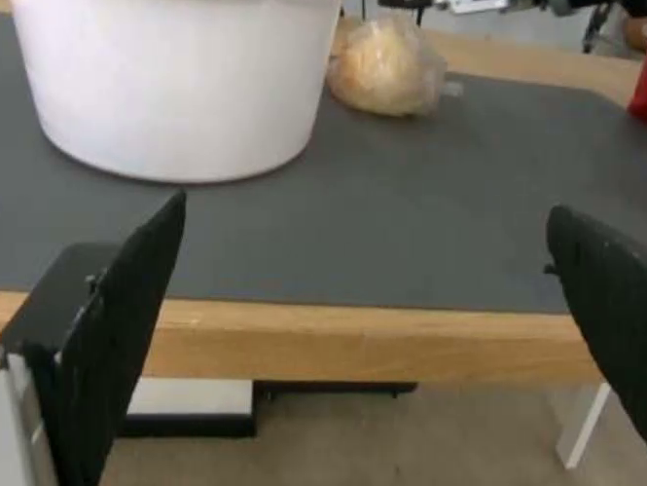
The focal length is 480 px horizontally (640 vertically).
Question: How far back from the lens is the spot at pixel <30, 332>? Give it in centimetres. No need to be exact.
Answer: 8 cm

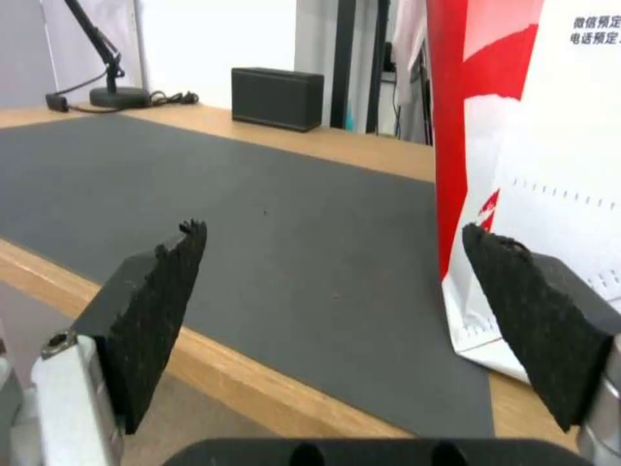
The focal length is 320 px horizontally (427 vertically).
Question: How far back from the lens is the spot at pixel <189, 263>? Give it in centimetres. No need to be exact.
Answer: 11 cm

